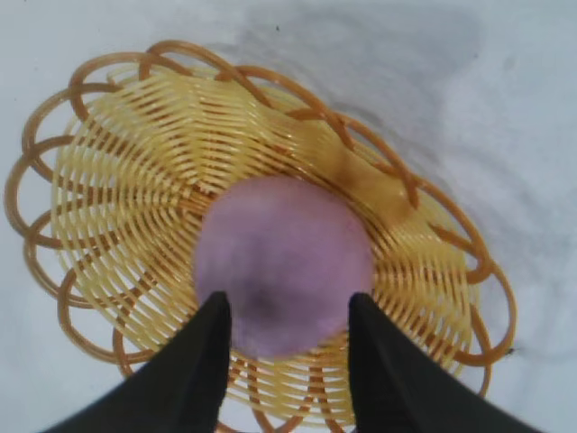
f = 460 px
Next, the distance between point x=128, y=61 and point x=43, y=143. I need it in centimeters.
That's roughly 5 centimeters.
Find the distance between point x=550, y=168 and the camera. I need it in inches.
It's 6 inches away.
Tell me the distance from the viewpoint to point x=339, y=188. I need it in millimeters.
Looks like 157 millimeters.
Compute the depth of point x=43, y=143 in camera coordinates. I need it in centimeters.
That's 19 centimeters.
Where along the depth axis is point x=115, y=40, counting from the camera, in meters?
The camera is 0.18 meters from point x=115, y=40.
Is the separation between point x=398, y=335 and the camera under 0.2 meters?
yes
